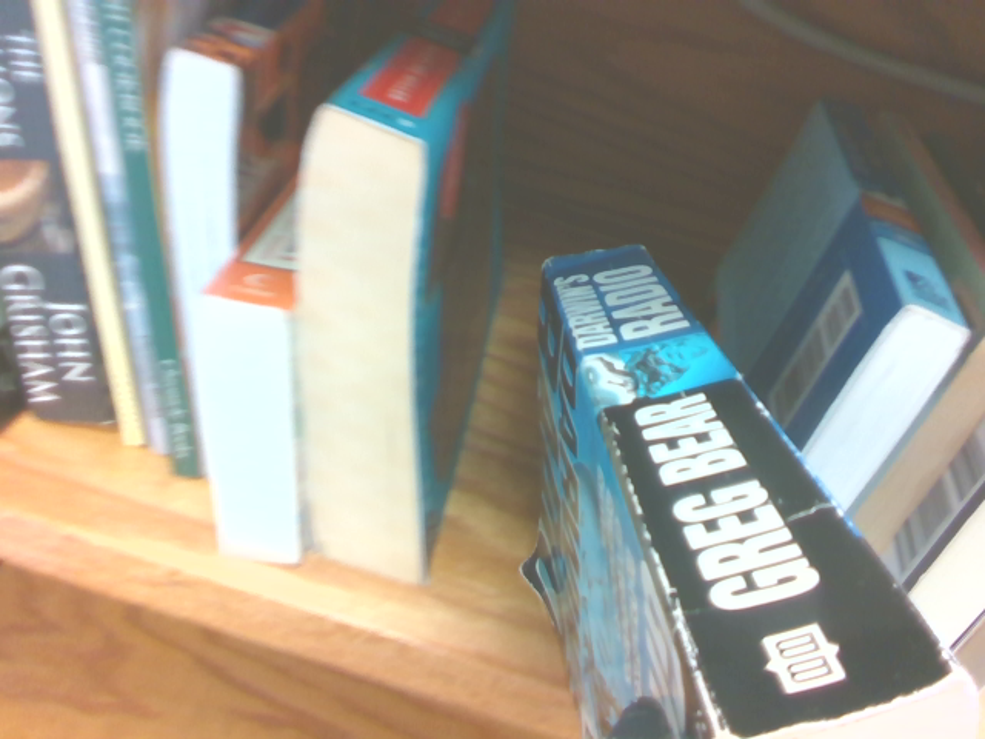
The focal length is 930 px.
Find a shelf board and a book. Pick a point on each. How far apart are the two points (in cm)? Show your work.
Shelf board: at (97, 516), depth ≈ 27.1 cm
Book: at (397, 183), depth ≈ 21.8 cm
Difference in the image plane ≈ 12.6 cm
Depth difference = 27.1 − 21.8 = 5.3 cm
Straight-line distance = √(difference in the image plane² + depth difference²) = √(12.6² + 5.3²) = 13.7 cm
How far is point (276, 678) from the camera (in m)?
0.617
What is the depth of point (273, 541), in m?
0.268
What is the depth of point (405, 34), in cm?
27.4
